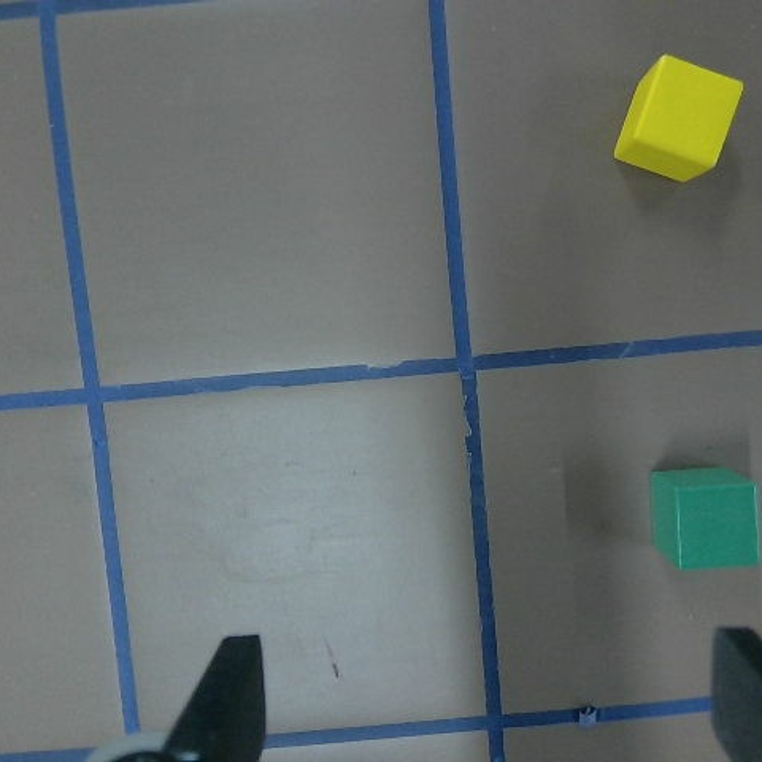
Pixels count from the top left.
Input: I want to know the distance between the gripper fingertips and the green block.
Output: approx. 0.31 m
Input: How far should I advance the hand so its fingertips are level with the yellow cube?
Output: approx. 0.27 m
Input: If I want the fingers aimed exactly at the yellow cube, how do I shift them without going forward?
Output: 0.13 m right, then 0.19 m up
